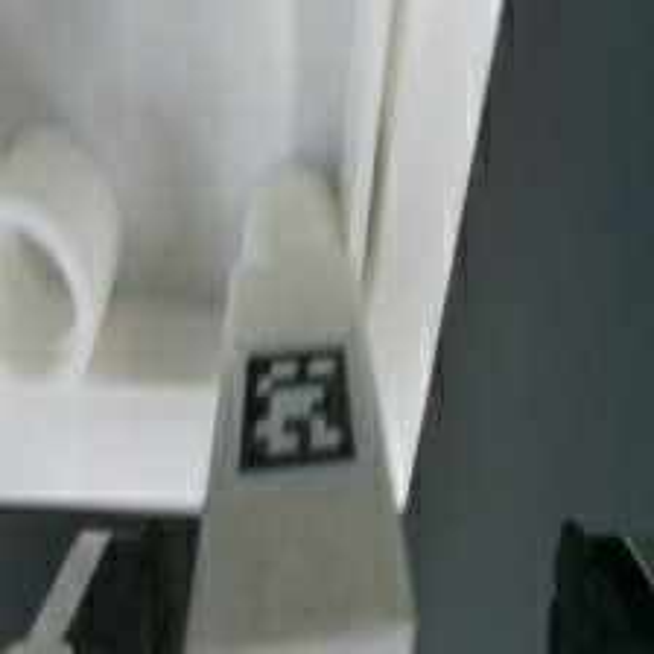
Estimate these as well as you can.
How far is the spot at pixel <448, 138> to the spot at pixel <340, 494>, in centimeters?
Taking depth into account, the spot at pixel <448, 138> and the spot at pixel <340, 494> are 6.1 centimeters apart.
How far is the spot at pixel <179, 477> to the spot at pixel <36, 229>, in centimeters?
Taking depth into account, the spot at pixel <179, 477> and the spot at pixel <36, 229> are 5.3 centimeters apart.
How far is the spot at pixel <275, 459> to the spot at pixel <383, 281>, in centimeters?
Taking depth into account, the spot at pixel <275, 459> and the spot at pixel <383, 281> are 5.4 centimeters apart.
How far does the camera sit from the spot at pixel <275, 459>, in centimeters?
The spot at pixel <275, 459> appears at a camera distance of 7.9 centimeters.
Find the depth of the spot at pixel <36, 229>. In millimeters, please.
From the viewpoint of this photo, the spot at pixel <36, 229> is 110 millimeters away.
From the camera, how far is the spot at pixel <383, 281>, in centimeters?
In this image, the depth of the spot at pixel <383, 281> is roughly 12.3 centimeters.
